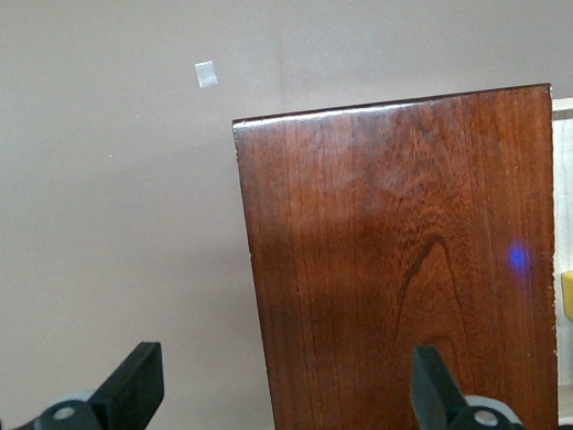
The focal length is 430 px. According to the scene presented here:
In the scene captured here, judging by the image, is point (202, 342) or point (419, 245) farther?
point (202, 342)

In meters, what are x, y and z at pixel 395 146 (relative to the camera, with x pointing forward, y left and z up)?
(0.343, -0.088, 0.056)

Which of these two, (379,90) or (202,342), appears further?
(202,342)

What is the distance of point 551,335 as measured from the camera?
0.363 m

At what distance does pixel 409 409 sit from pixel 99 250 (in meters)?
0.438

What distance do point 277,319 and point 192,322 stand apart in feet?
0.871

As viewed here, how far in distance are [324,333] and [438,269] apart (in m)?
0.112

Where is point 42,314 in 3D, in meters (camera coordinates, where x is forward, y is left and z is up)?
(0.607, 0.344, -0.141)

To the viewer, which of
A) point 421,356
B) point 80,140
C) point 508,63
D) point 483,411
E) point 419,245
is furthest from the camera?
point 80,140

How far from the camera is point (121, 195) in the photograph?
573 mm

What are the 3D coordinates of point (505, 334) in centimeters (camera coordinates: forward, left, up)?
(36.5, -19.0, -10.4)

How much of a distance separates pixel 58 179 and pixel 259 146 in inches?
14.21

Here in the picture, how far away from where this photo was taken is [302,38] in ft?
1.738

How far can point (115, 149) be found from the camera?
56.2 cm

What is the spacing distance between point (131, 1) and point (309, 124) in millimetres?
341

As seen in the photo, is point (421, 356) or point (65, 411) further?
point (421, 356)

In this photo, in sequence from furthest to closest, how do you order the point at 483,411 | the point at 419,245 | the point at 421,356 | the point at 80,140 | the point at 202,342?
the point at 202,342, the point at 80,140, the point at 419,245, the point at 421,356, the point at 483,411

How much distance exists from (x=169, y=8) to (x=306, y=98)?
204 millimetres

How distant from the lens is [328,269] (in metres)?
0.362

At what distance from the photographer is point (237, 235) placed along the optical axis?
57.6cm

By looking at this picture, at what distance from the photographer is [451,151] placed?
341 millimetres

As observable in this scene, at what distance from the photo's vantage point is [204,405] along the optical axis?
0.620m

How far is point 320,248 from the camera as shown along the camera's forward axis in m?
0.359
